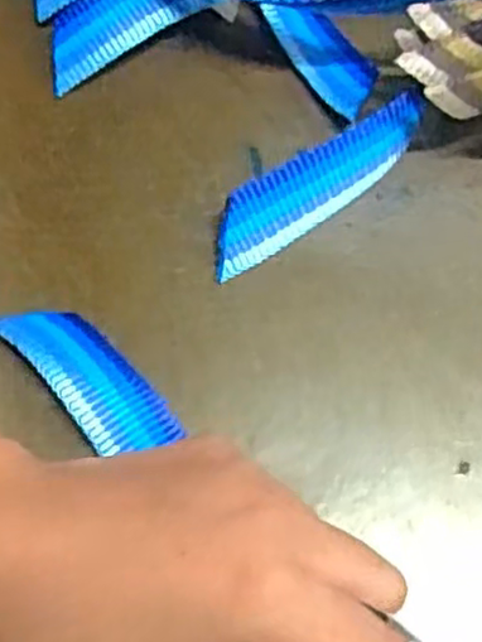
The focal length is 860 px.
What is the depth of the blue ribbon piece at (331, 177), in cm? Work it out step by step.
Endpoints: (216, 245), (421, 114)
Real size ≈ 8.2 cm
Size in the image = √((421 - 216)² + (245 - 114)²) = 243 px
Depth = focal length · real size / size in the image = 860 · 8.2 / 243 = 29.0 cm
